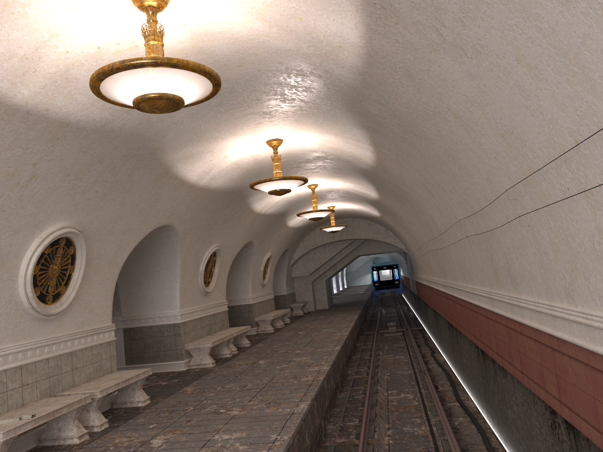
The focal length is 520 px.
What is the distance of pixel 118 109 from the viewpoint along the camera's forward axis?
5.89 meters

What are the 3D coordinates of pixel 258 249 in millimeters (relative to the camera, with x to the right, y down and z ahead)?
(-1371, 747, 16771)

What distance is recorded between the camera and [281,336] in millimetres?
15222

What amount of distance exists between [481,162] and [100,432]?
5.45 metres

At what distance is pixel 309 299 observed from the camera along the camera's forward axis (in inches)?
973

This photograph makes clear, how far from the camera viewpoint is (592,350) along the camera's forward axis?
10.9 feet

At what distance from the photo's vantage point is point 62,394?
21.7 feet

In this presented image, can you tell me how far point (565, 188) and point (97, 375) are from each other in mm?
6832

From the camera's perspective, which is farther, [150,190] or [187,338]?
[187,338]

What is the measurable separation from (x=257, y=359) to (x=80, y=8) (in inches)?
330

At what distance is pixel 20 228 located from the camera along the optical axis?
590 cm

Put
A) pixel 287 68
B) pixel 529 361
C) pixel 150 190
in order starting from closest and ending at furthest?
pixel 529 361 → pixel 287 68 → pixel 150 190

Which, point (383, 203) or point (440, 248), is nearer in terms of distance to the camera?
point (440, 248)

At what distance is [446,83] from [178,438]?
4.67m

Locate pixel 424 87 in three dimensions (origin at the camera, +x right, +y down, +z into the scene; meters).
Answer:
(1.04, -1.17, 4.41)

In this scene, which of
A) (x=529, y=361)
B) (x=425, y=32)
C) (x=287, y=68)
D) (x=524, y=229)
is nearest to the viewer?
(x=425, y=32)

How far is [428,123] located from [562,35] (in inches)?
113

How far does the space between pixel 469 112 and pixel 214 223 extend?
8387mm

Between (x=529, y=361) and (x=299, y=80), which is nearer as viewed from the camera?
(x=529, y=361)

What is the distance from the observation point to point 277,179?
331 inches

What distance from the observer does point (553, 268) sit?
391 cm

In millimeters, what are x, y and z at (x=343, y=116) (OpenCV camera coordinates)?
(560, -1480, 7039)

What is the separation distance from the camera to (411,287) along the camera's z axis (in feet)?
91.5
